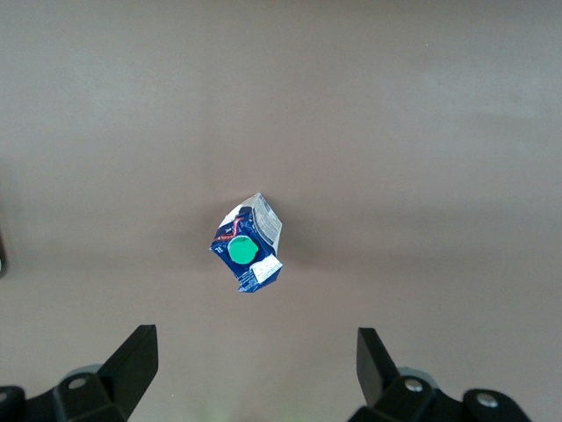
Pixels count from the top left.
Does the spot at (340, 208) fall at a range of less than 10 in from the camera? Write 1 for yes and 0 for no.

0

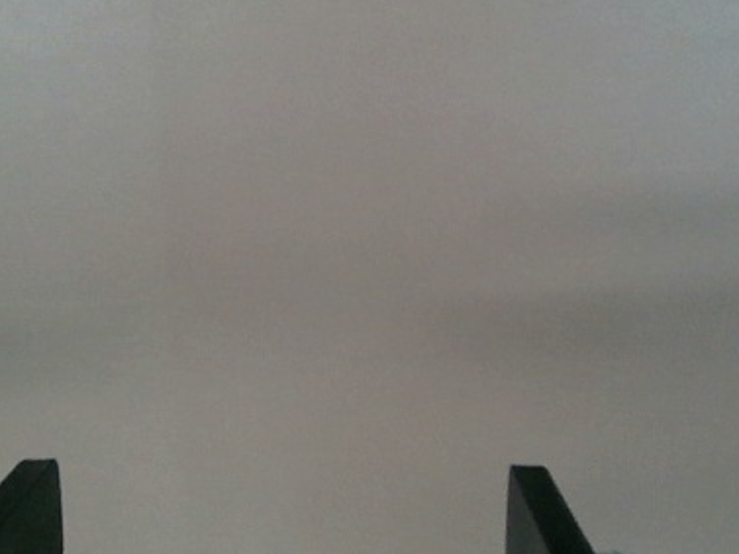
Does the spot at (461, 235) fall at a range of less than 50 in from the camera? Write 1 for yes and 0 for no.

1

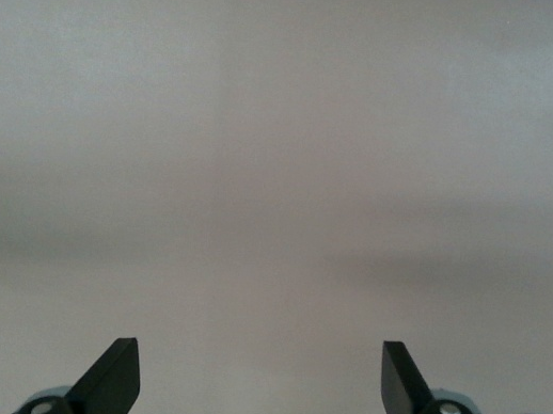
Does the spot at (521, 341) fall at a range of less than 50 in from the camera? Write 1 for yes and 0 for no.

1

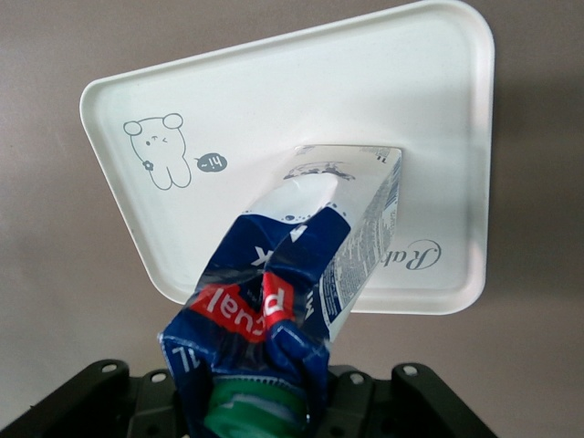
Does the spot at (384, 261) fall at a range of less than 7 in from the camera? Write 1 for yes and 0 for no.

0

